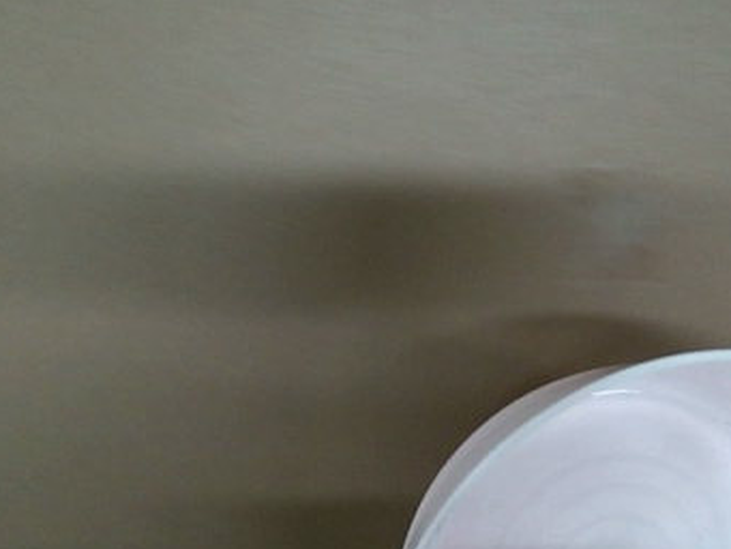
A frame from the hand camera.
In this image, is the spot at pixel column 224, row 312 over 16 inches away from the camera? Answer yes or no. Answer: no
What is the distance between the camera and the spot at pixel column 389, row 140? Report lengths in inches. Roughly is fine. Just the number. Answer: 8
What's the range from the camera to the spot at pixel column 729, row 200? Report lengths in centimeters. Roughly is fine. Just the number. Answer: 20
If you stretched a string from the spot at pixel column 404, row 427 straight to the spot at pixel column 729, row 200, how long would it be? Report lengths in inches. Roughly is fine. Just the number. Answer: 4
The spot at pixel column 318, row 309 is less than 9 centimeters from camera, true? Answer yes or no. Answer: no
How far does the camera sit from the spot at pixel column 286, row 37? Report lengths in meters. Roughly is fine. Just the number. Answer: 0.20
